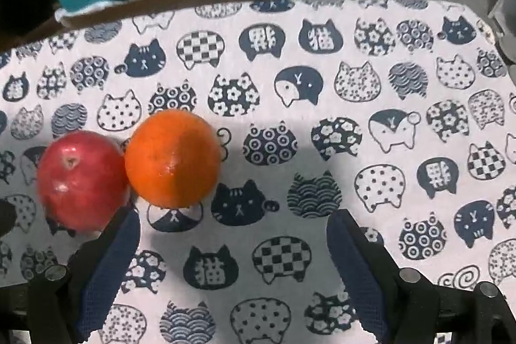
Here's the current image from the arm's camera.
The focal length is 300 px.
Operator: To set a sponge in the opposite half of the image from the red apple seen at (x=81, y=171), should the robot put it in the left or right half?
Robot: right
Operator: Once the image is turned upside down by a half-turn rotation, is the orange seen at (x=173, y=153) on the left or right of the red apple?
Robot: left
